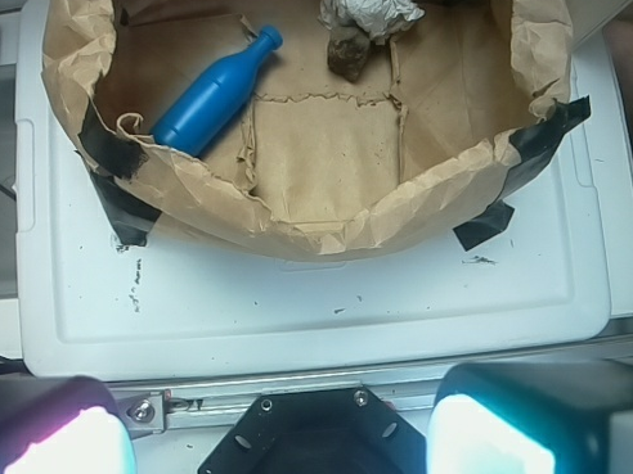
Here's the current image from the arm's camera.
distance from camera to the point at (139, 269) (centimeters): 27.7
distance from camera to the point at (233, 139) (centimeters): 29.9
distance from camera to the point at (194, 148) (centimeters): 28.4
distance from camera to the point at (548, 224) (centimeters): 31.0
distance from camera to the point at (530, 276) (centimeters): 30.4
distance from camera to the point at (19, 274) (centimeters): 26.7
